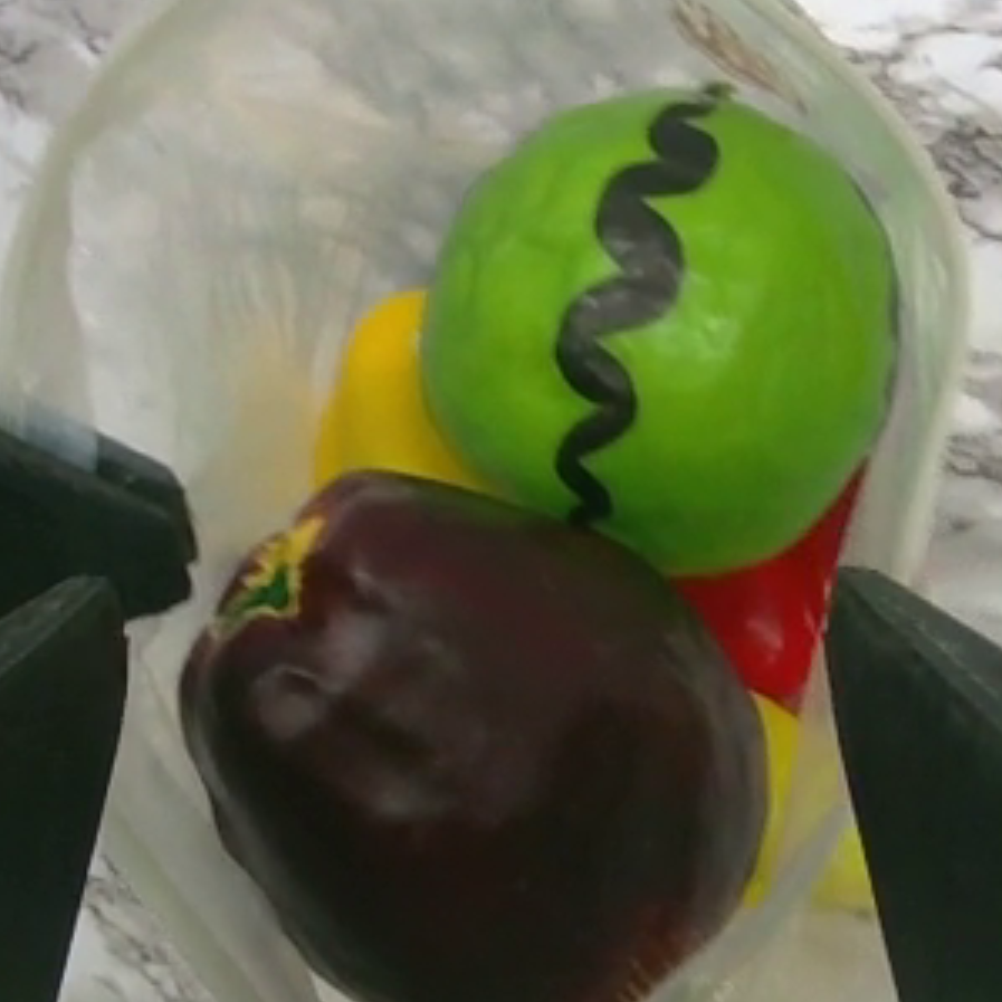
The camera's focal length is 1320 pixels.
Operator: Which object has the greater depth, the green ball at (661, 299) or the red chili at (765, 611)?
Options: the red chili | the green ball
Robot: the red chili
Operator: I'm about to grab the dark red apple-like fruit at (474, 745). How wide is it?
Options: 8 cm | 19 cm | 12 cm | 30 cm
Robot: 8 cm
